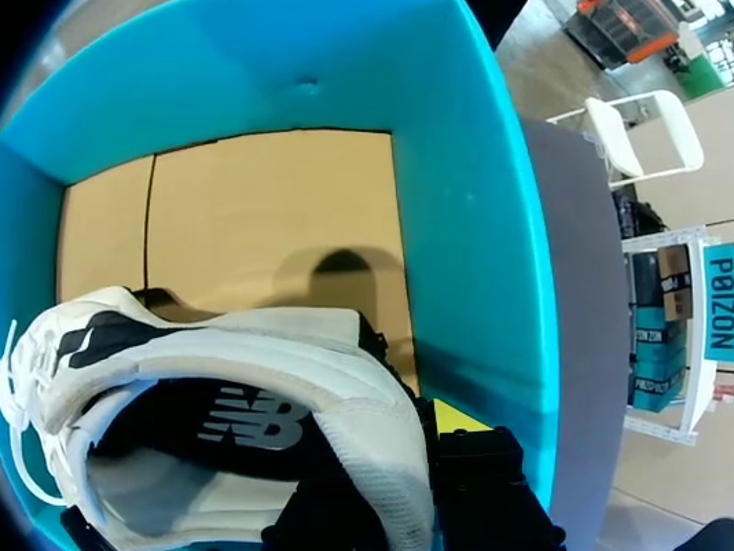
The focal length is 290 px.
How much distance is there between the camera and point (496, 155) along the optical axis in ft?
0.312

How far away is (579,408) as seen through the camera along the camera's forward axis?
0.788 feet

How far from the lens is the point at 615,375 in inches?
10.14

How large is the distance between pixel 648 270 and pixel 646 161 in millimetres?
1259

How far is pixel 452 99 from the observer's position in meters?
0.119

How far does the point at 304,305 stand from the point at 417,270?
0.273 ft

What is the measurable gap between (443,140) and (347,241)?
10.3 centimetres

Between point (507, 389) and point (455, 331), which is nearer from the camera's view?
point (507, 389)

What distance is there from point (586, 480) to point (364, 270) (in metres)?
0.410

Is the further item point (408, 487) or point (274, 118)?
point (274, 118)

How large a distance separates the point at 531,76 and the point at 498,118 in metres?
1.995

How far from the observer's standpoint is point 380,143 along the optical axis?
22.3cm

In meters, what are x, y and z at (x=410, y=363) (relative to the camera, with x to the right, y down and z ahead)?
(0.032, 0.067, 0.212)

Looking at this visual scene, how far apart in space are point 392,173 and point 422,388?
0.554 feet

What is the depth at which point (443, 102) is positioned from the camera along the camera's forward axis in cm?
12.7

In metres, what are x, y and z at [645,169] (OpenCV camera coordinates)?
(1.875, -0.813, 1.205)

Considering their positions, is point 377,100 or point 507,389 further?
point 377,100

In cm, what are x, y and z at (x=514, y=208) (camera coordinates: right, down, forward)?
(5.1, -2.5, 9.0)

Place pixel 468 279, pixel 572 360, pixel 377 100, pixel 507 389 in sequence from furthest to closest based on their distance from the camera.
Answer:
1. pixel 572 360
2. pixel 377 100
3. pixel 468 279
4. pixel 507 389

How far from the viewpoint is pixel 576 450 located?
0.772ft

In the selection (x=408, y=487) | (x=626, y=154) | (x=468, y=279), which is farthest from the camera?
(x=626, y=154)

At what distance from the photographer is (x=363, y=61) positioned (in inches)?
5.79

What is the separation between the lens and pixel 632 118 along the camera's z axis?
1.480 m
